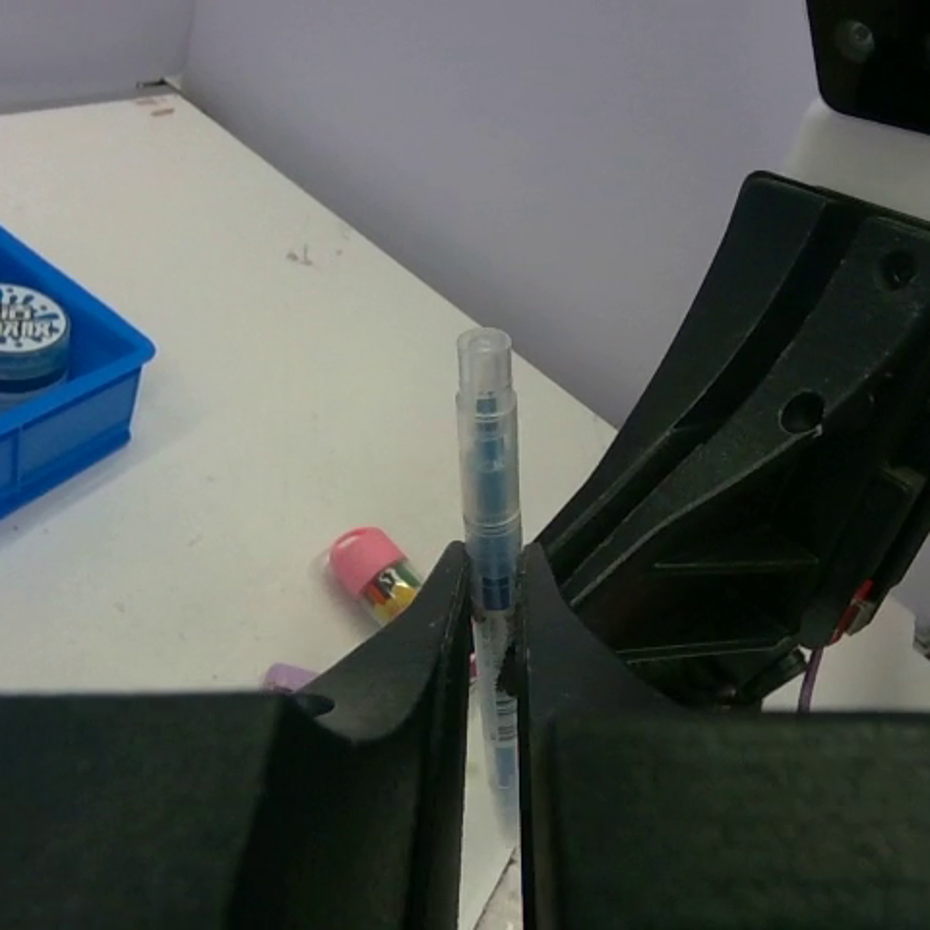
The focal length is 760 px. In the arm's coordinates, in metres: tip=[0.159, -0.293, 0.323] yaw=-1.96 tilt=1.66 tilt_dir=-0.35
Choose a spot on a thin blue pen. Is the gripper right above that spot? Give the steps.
Thin blue pen: at (487, 485)
Spot straight below the gripper: (491, 595)
Offset right in the image ≈ -0.014 m
Offset up in the image ≈ -0.001 m
Image right, in the arm's axes = (cos(yaw), sin(yaw)) = (cos(-1.96), sin(-1.96)) = (-0.379, -0.925)
Image up, in the arm's axes = (-sin(yaw), cos(yaw)) = (0.925, -0.379)
Move = offset right · image right + offset up · image up = -0.014 · (-0.379, -0.925) + (-0.001) · (0.925, -0.379) = (0.004, 0.013) m
Goal = tip + move = (0.159, -0.293) + (0.004, 0.013) = (0.163, -0.280) m
Distance to move = √(0.004² + 0.013²) = 0.014 m
Lined up (within 0.02 m)? 0.014 < 0.02, so yes
